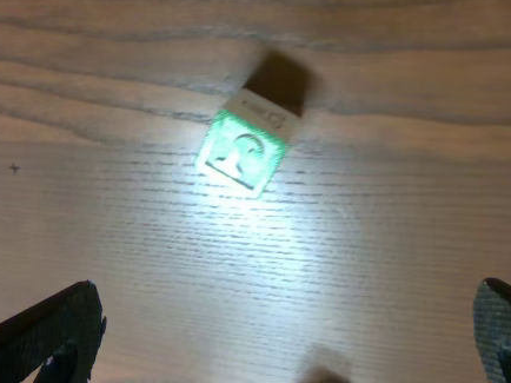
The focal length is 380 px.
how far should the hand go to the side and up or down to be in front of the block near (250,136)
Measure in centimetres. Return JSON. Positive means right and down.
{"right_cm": -1.2, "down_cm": -2.3}

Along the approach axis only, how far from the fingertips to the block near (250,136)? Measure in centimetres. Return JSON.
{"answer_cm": 6.3}

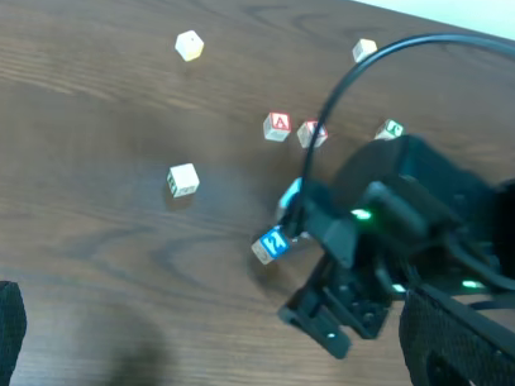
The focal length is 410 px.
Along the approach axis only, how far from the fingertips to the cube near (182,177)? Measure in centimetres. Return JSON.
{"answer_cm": 38.0}

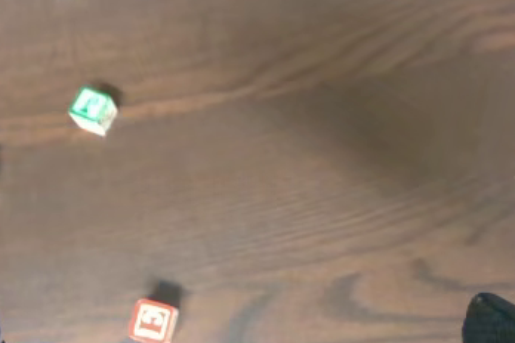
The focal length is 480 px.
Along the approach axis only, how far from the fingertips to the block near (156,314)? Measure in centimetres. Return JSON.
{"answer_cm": 22.0}

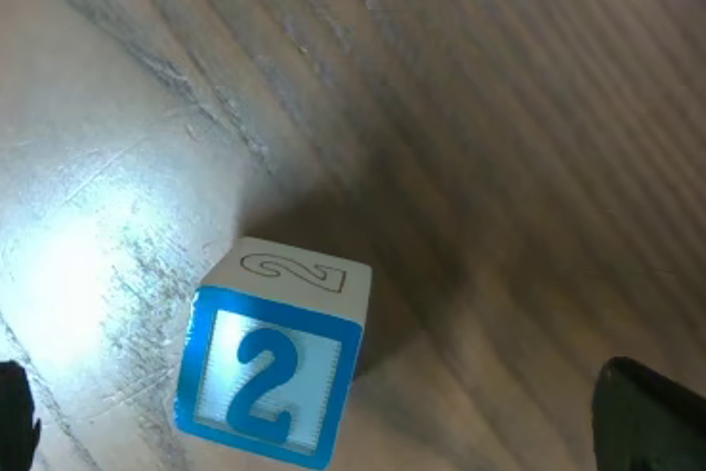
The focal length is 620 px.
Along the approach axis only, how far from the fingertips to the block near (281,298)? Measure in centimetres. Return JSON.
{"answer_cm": 1.5}

